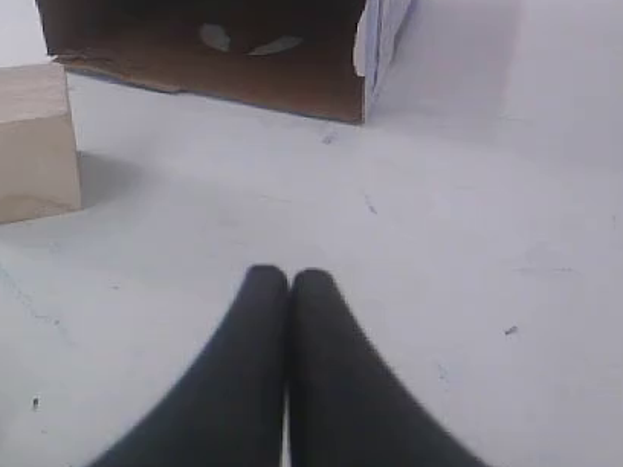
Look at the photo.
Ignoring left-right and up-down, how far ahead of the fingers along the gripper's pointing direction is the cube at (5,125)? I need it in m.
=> 0.247
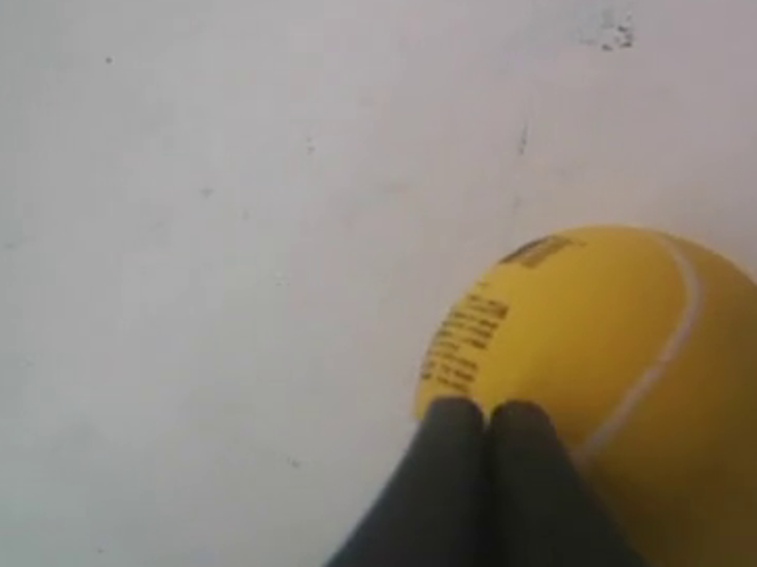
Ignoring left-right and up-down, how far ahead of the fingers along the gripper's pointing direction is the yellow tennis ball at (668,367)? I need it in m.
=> 0.007
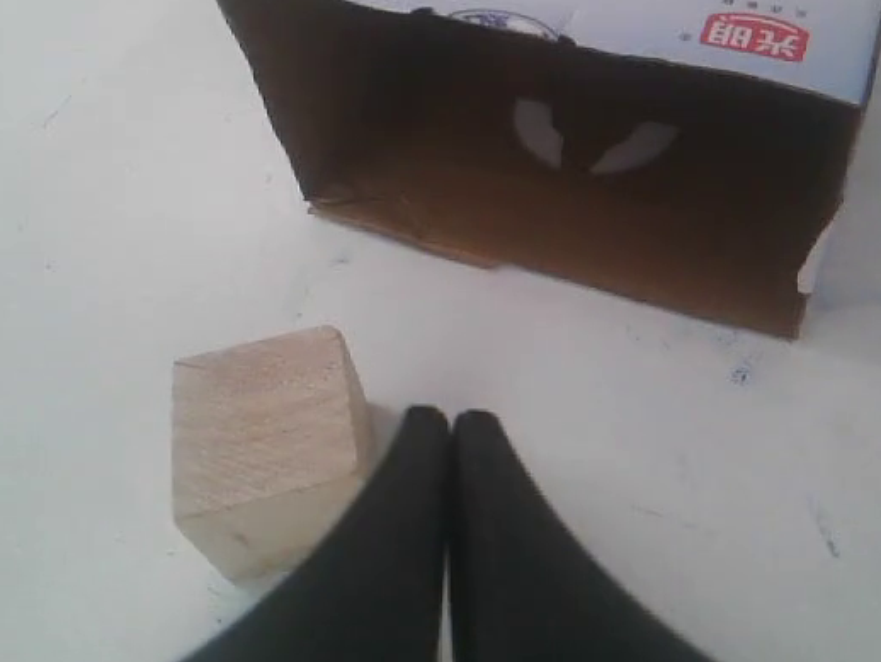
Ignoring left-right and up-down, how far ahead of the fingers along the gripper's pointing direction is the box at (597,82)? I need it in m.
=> 0.351
